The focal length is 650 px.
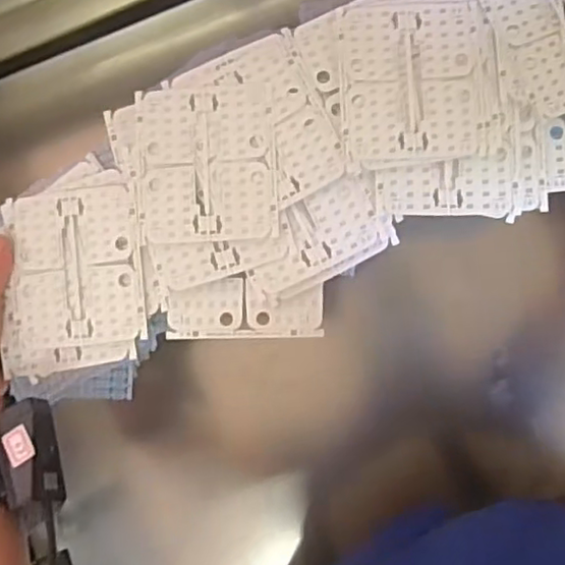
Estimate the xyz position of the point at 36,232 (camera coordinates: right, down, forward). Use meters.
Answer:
(-0.189, -0.040, 0.515)

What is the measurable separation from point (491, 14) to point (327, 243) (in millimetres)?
210

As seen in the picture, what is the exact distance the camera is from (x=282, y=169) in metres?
0.48

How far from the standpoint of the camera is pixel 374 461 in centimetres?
70.6

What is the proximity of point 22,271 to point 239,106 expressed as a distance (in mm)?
210

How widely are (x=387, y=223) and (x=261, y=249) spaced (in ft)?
0.31

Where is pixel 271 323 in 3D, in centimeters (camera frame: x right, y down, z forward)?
(-0.8, 2.9, 49.1)

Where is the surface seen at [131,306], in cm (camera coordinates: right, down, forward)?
(-11.2, 1.7, 49.9)

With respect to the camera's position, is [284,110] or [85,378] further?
[85,378]

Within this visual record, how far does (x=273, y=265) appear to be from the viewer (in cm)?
48.0

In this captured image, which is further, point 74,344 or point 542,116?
point 74,344

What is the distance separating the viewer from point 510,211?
462 mm

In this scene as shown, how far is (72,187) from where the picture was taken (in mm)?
510

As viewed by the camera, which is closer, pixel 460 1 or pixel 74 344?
pixel 460 1

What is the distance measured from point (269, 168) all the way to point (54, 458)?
0.24 meters

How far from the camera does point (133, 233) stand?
0.50 metres

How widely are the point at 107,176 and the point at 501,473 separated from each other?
449 millimetres

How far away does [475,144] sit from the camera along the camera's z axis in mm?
460

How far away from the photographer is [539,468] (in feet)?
2.04

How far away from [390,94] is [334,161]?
65mm

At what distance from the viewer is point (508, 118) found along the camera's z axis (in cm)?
45.8
